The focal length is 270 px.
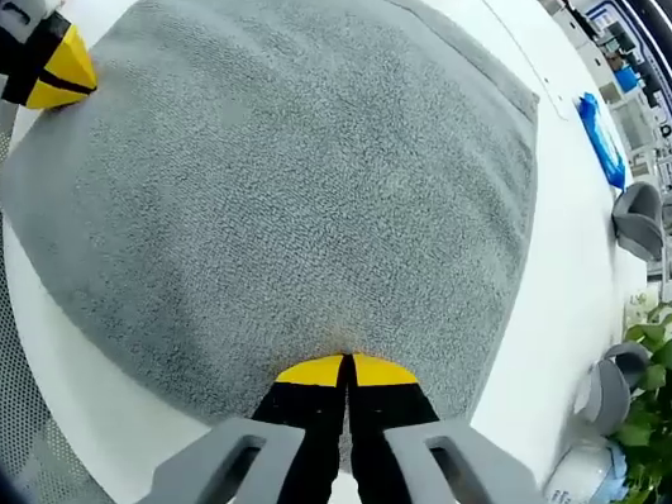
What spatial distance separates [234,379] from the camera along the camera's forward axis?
10.7 cm

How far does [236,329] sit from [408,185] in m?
0.11

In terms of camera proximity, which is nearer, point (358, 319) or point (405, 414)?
point (405, 414)

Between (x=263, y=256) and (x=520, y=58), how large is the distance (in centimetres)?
38.1

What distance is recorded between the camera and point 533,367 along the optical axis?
166mm

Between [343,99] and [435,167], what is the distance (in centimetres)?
6.6

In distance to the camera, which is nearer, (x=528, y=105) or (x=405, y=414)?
(x=405, y=414)

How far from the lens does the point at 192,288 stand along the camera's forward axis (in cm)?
10.6

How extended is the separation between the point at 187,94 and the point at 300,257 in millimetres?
108

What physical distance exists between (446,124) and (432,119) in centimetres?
1.1

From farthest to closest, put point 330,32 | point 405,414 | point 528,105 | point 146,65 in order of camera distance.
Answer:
point 528,105
point 330,32
point 146,65
point 405,414

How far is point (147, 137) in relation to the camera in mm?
103

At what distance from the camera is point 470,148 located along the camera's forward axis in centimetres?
15.5

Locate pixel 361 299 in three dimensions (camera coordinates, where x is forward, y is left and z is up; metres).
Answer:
(0.127, -0.012, -0.023)

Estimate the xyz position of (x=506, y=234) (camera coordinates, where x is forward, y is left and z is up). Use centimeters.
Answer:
(16.1, -12.0, 1.1)

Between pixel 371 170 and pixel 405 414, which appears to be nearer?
pixel 405 414

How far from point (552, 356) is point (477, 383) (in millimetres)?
113

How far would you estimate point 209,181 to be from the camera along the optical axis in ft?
0.37

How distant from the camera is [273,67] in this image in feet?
0.40

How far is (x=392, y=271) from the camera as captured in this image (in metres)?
0.13

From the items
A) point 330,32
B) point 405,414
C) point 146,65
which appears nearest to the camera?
point 405,414

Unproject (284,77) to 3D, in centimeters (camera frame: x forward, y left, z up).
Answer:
(12.4, 2.9, 9.6)

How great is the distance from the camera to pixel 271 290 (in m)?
0.12
